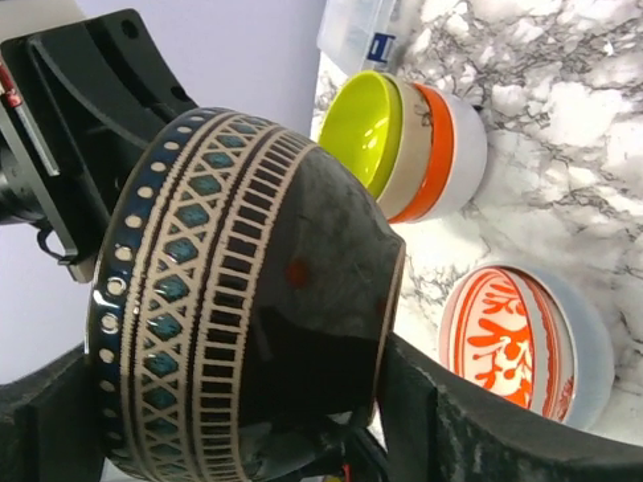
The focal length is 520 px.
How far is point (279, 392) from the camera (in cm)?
11.4
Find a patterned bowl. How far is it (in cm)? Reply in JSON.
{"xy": [242, 307], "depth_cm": 10.8}
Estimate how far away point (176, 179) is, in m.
0.113
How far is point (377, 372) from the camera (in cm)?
12.8
